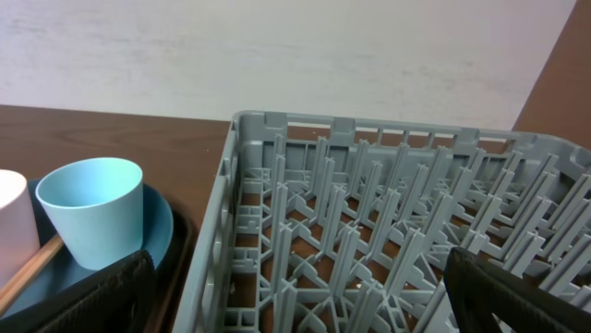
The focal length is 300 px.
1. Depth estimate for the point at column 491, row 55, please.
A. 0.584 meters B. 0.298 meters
A
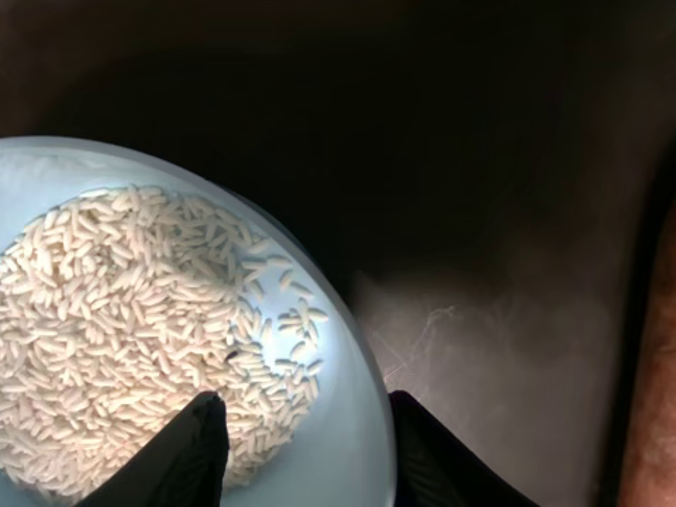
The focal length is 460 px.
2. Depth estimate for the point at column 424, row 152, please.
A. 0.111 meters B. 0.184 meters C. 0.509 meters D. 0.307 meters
A
